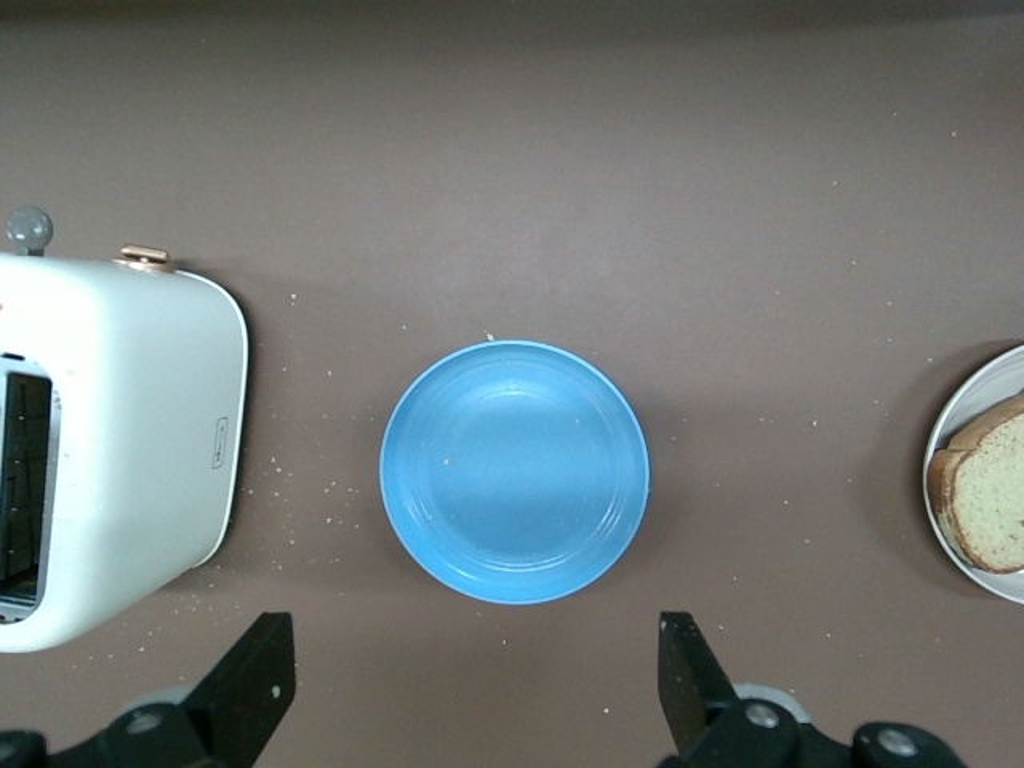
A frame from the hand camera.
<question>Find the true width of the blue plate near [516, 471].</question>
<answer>19.8 cm</answer>
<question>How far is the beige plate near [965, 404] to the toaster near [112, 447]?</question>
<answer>55.8 cm</answer>
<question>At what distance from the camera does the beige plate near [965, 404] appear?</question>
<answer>44.6 cm</answer>
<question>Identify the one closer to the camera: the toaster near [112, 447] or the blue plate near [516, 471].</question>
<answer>the toaster</answer>
